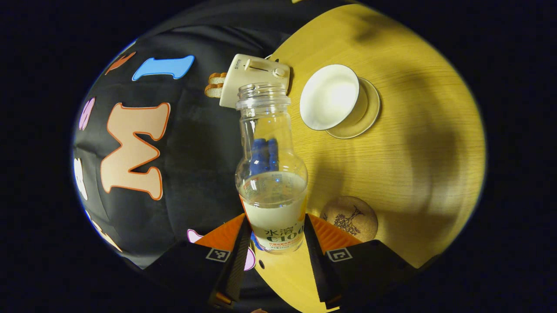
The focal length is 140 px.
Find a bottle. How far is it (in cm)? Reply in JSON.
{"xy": [271, 171], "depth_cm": 8.9}
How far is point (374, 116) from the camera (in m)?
0.12
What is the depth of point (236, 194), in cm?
47.7
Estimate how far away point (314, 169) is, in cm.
21.8
